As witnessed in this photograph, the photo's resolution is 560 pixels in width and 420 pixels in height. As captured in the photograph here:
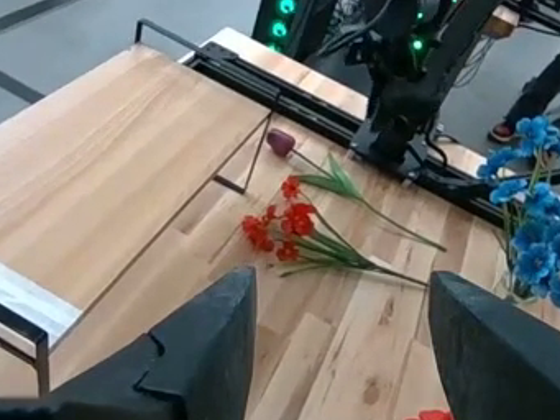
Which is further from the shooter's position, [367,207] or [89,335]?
[367,207]

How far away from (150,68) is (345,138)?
1.215ft

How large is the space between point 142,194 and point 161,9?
250.0 centimetres

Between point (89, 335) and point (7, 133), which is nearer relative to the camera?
point (7, 133)

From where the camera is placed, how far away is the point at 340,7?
2.398 meters

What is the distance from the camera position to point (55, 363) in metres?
0.533

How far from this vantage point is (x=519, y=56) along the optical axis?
11.389 ft

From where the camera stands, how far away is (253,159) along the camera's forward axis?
2.698 feet

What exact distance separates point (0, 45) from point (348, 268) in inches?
82.27

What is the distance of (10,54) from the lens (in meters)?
2.195

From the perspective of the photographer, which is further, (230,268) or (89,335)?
(230,268)

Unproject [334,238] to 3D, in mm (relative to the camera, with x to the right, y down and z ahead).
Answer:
(77, 40, 752)

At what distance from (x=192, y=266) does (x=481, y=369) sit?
0.594 meters

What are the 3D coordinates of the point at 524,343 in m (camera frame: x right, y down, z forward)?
(0.034, 0.019, 0.072)

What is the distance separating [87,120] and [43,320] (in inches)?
9.47

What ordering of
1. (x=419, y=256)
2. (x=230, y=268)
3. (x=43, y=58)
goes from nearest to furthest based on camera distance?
(x=230, y=268) < (x=419, y=256) < (x=43, y=58)

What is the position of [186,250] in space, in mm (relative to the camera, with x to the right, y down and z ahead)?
(-116, 50, 672)

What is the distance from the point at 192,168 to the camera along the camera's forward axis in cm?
55.8

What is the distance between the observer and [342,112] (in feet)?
3.125

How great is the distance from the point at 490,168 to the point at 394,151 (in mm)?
359

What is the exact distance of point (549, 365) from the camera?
0.218 feet

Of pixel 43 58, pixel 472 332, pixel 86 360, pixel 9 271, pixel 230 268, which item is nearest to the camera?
pixel 472 332

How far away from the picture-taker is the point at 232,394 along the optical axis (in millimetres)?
85
